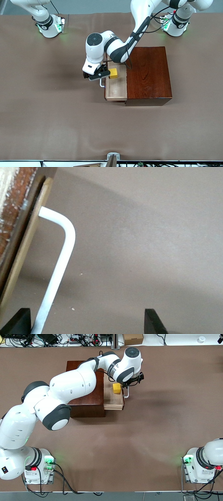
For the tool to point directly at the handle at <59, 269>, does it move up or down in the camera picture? Up from the camera's view.
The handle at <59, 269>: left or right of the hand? Left, as far as I can tell.
